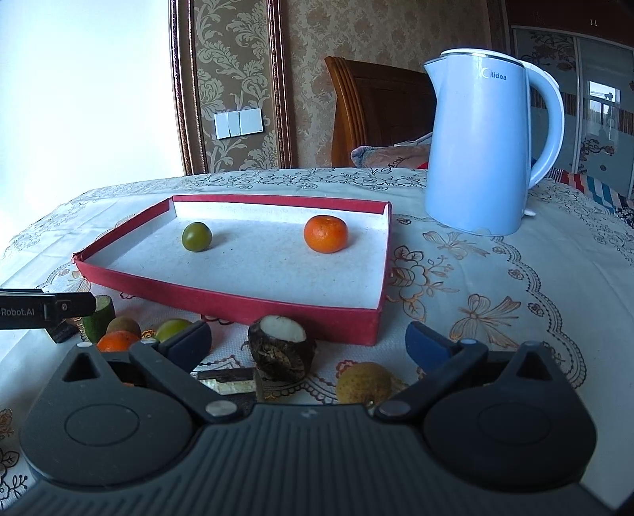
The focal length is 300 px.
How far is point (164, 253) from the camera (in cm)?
31.9
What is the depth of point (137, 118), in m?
0.77
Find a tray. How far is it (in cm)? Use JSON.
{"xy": [258, 267], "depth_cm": 28.0}
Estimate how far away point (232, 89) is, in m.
0.87
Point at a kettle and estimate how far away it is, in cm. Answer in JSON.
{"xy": [480, 176], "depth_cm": 29.9}
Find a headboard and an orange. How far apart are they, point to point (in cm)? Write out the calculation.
Headboard: pixel (386, 106), depth ≈ 120.4 cm
Orange: pixel (324, 232), depth ≈ 28.0 cm
Difference in the image plane ≈ 72.6 cm
Depth difference = 120.4 - 28.0 = 92.4 cm
Total distance = √(difference in the image plane² + depth difference²) = √(72.6² + 92.4²) = 117.5 cm
